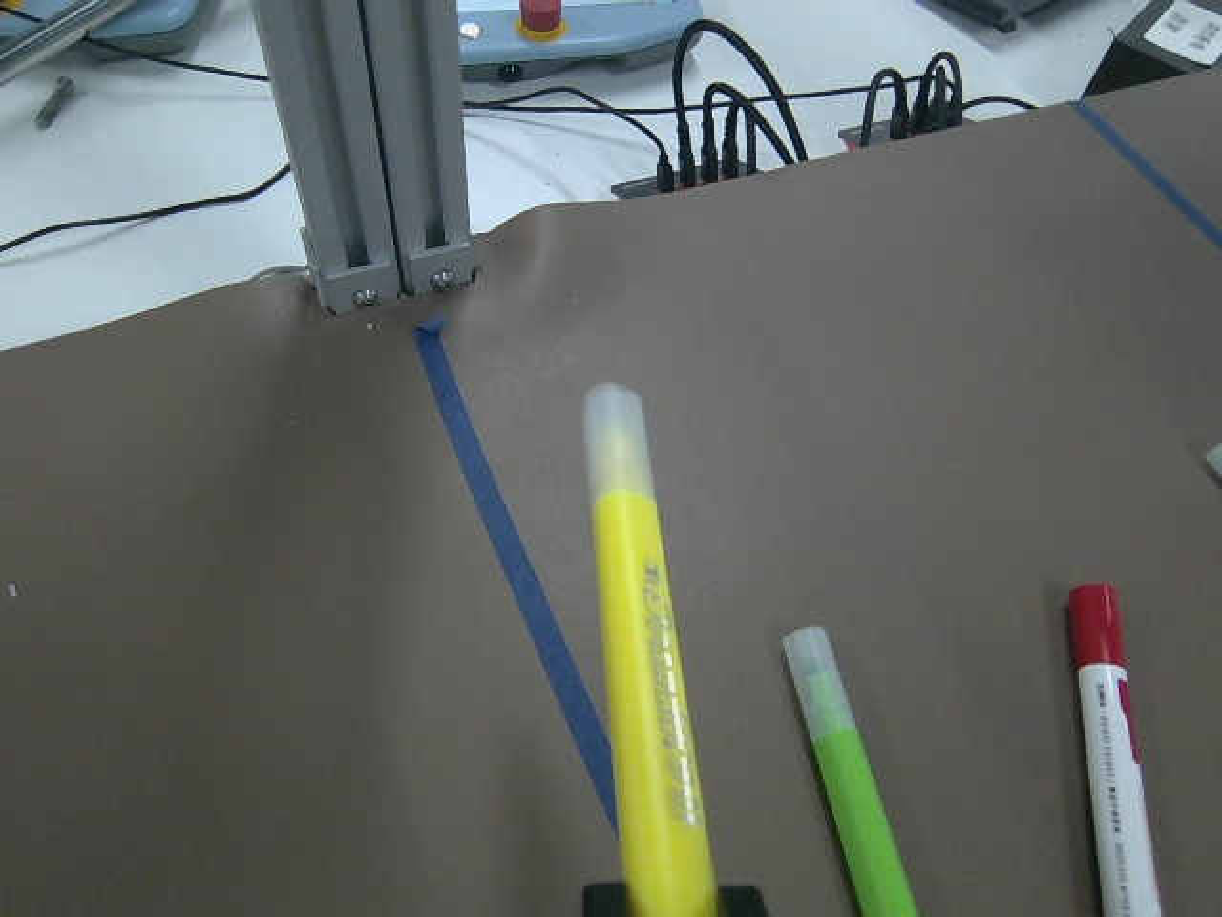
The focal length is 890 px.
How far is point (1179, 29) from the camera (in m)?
0.637
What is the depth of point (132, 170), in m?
0.568
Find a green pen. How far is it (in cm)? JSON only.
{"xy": [881, 883], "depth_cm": 26.1}
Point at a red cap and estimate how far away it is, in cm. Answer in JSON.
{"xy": [1093, 602], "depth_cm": 31.7}
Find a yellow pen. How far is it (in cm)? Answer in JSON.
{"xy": [663, 835], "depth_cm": 14.7}
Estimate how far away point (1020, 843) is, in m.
0.280
